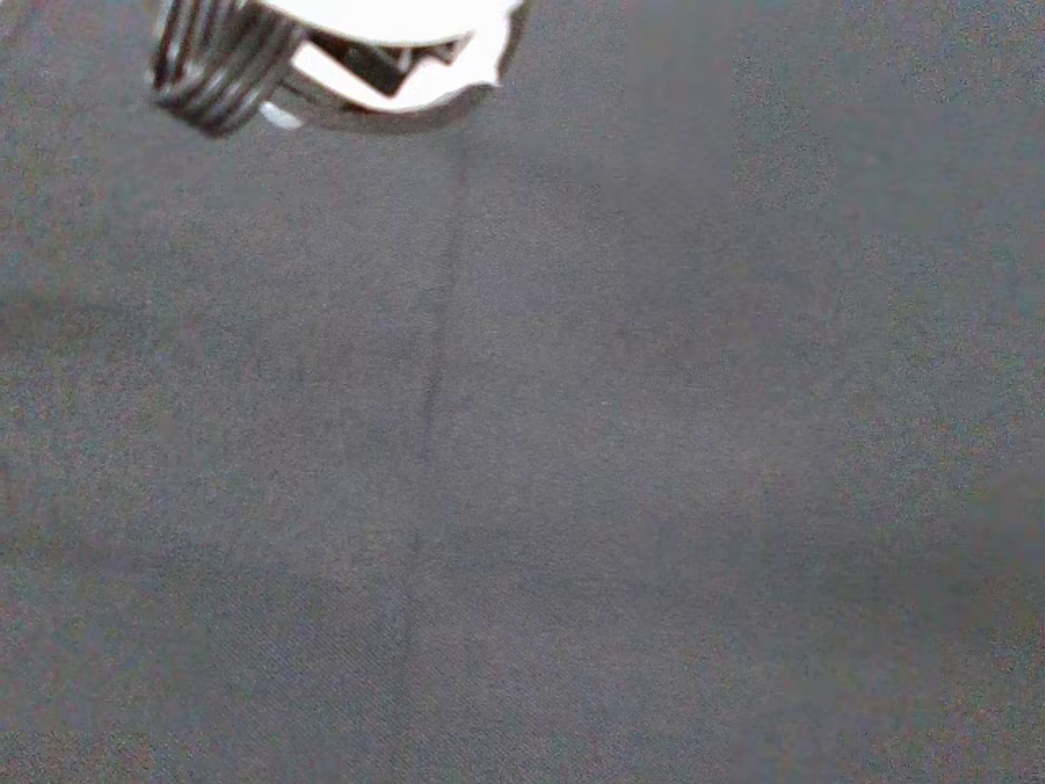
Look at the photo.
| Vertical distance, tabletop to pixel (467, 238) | 0.0 inches |
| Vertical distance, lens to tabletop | 8.4 inches |
